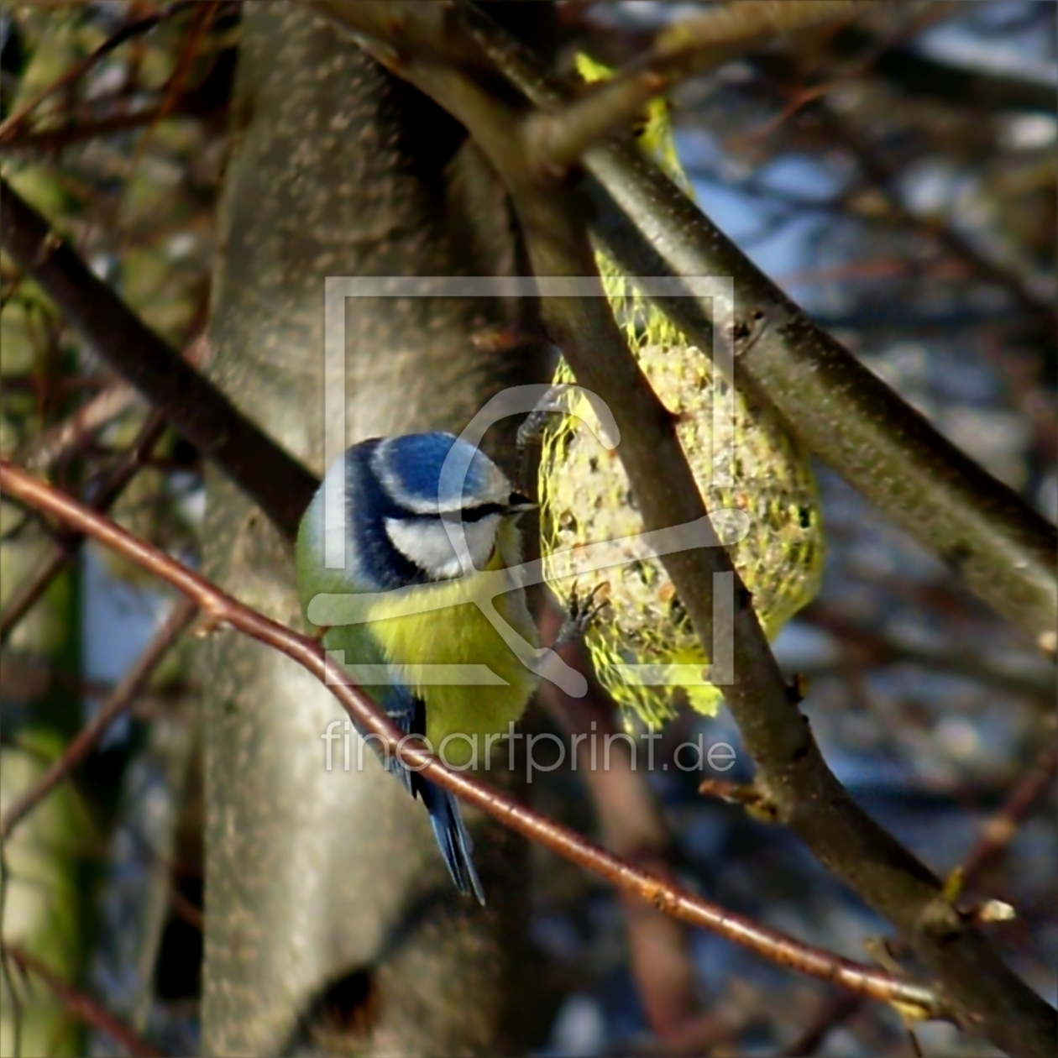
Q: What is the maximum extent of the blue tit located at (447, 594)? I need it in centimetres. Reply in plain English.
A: The maximum extent of the blue tit located at (447, 594) is roughly 11.2 centimeters.
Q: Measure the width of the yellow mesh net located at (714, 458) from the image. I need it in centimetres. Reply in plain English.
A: Edge to edge, the yellow mesh net located at (714, 458) spans 6.2 centimeters.
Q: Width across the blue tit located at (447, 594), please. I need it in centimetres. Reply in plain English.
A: The true width of the blue tit located at (447, 594) is 5.0 centimeters.
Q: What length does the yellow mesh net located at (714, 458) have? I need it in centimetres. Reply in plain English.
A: The longest visible dimension of the yellow mesh net located at (714, 458) is 14.0 centimeters.
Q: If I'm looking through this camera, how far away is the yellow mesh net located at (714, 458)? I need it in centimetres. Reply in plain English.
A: The yellow mesh net located at (714, 458) sits 47.7 centimeters from the camera.
